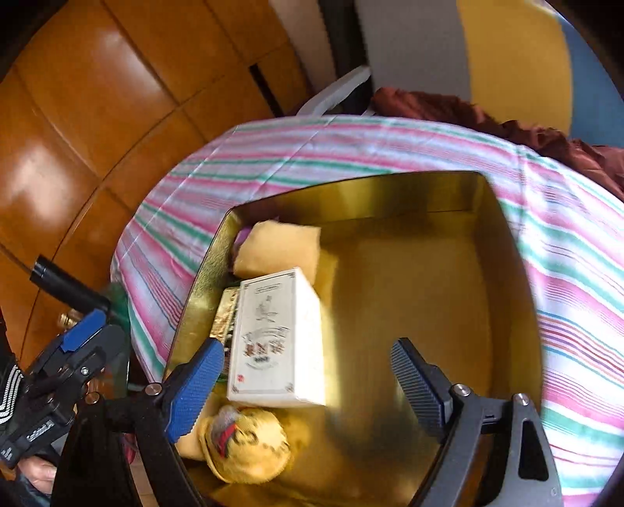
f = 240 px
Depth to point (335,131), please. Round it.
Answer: Close to 36 centimeters.
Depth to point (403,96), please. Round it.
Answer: Close to 35 centimeters.
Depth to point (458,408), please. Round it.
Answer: Close to 6 centimeters.
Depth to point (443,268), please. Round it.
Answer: Close to 18 centimeters.
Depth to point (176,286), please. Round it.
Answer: Close to 31 centimeters.
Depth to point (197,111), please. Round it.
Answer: Close to 67 centimeters.
